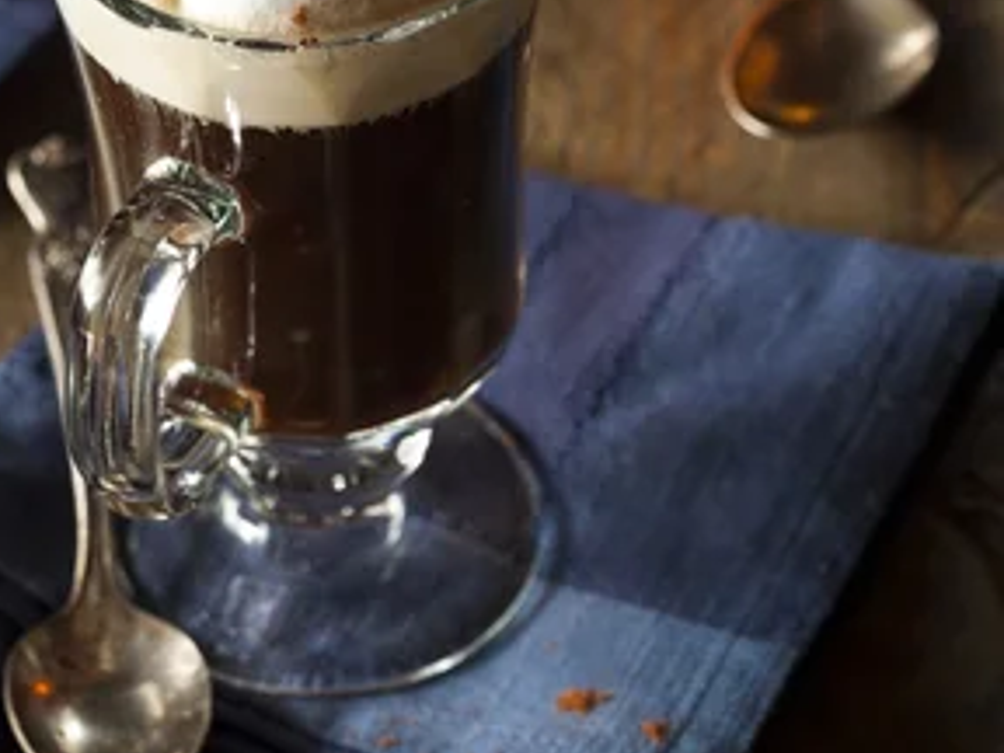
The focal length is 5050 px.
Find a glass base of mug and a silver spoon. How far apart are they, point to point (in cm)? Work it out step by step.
Glass base of mug: at (353, 559), depth ≈ 84.0 cm
Silver spoon: at (95, 646), depth ≈ 80.0 cm
Gap in the image plane ≈ 4.2 cm
Depth gap = 84.0 - 80.0 = 4.0 cm
Distance = sqrt(gap in the image plane^2 + depth gap^2) = sqrt(4.2^2 + 4.0^2) = 5.8 cm
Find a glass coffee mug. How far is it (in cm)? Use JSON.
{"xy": [308, 308], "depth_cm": 77.5}
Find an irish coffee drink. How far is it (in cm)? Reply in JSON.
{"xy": [298, 127], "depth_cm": 74.5}
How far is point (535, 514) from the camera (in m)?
0.834
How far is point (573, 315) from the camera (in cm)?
86.0
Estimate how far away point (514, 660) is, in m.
0.810
